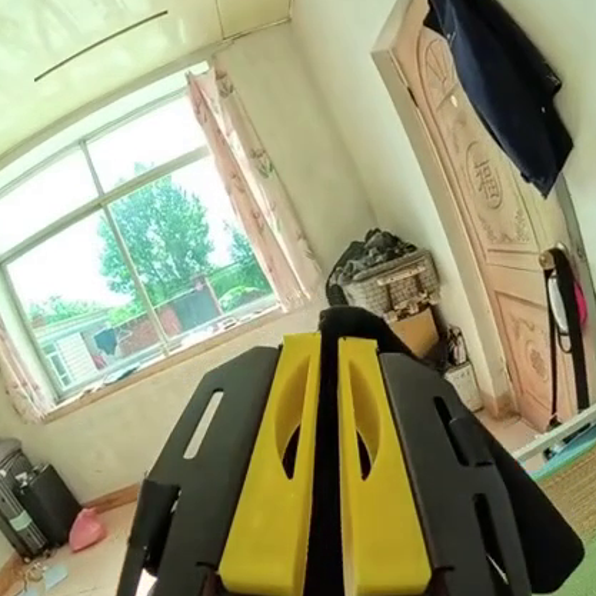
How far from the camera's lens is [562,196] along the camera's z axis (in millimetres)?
1112

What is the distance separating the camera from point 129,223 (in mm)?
3239

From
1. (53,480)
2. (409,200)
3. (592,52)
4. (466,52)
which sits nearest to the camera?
(592,52)

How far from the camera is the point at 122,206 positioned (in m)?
3.224

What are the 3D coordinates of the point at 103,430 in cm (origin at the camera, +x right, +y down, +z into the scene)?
(-179.0, 116.0, 328.8)

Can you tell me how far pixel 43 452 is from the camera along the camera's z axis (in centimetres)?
327.8

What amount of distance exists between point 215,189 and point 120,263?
101.9 cm

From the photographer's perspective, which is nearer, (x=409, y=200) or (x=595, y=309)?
(x=595, y=309)

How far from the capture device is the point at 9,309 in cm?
321.7

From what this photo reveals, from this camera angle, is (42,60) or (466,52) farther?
(42,60)

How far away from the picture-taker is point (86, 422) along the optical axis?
10.740 ft

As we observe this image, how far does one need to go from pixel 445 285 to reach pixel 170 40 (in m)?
2.609

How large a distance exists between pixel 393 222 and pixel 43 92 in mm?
2752

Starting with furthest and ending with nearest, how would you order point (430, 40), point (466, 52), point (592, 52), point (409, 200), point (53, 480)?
1. point (53, 480)
2. point (409, 200)
3. point (430, 40)
4. point (466, 52)
5. point (592, 52)

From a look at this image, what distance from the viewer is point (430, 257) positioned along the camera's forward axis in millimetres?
2321

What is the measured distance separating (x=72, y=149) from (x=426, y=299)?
3216mm

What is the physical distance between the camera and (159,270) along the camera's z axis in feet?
10.739

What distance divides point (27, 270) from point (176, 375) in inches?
68.26

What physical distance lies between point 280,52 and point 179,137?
1075 millimetres

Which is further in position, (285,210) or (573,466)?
(285,210)

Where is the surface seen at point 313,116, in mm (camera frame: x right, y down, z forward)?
(106, -1411, 2968)

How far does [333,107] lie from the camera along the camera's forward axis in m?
2.912

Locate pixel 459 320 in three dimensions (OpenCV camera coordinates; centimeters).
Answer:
(97.4, 12.5, 229.3)
